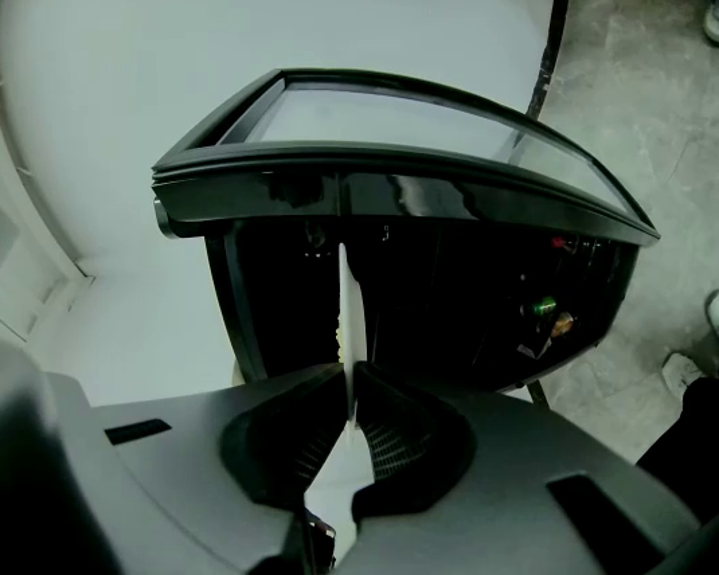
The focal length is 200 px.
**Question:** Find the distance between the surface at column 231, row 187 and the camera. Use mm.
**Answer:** 102 millimetres

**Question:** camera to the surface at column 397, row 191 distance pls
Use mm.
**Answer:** 121 millimetres

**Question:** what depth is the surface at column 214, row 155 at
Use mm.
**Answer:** 86 millimetres

